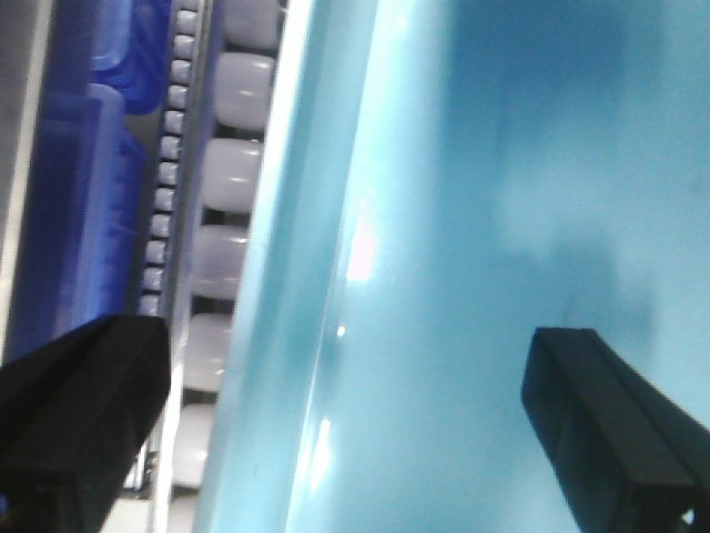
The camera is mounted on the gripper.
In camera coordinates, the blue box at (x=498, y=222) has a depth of 20.1 cm.
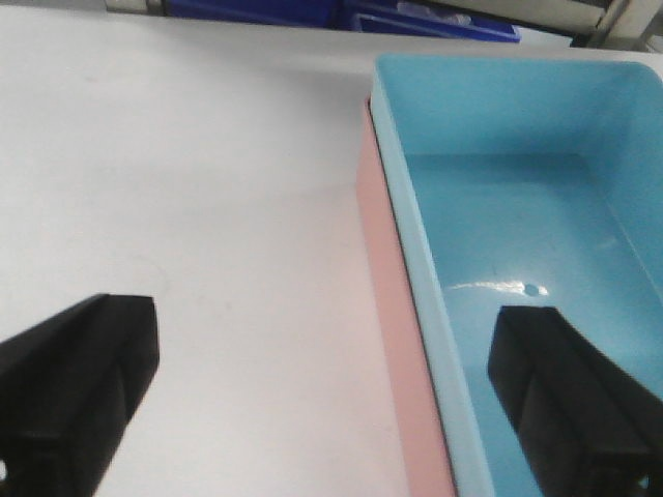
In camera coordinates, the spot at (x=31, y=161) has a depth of 40.7 cm.
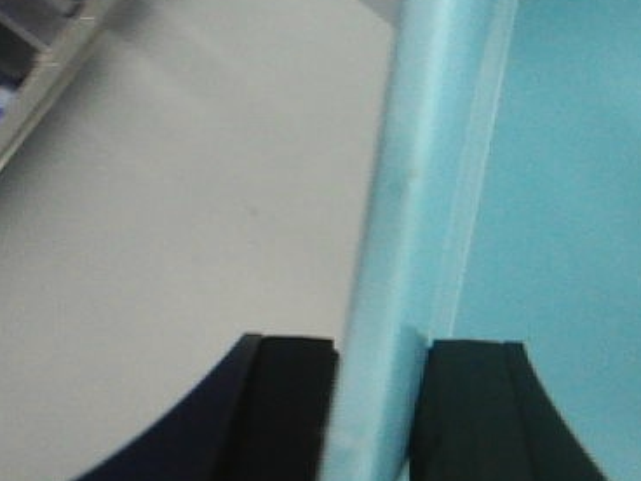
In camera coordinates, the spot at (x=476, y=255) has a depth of 18.2 cm.
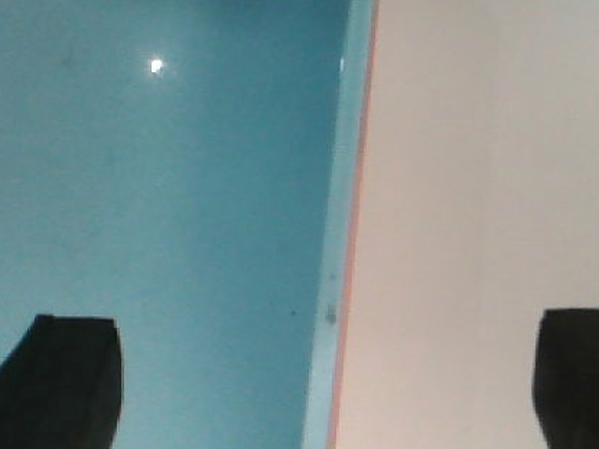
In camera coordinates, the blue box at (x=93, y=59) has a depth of 25.2 cm.
